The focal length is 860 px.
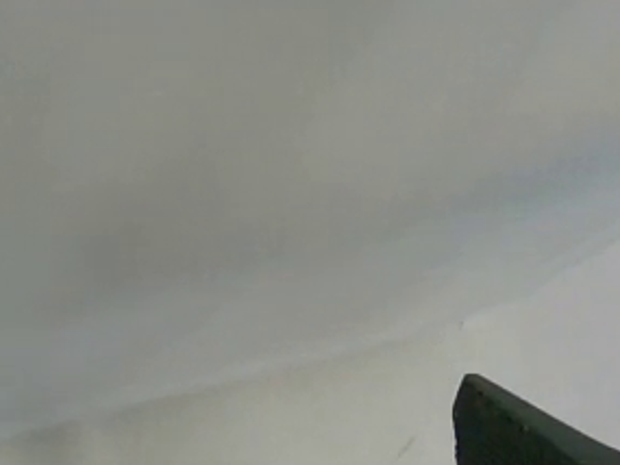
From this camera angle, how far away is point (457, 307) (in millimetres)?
341

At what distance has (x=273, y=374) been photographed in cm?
34.7

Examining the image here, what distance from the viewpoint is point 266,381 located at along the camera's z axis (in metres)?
0.346

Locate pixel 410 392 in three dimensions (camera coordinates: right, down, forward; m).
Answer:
(0.042, 0.068, 0.367)

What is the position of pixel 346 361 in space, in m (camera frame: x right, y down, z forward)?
(0.015, 0.054, 0.360)

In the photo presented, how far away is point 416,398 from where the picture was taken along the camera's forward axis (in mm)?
367

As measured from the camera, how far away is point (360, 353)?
1.192ft

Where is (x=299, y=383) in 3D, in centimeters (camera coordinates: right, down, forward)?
(-0.5, 6.2, 35.0)

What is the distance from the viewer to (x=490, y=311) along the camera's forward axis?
1.277 feet

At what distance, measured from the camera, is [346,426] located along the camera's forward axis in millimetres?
352

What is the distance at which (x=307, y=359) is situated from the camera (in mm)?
341

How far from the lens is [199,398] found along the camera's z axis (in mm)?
333
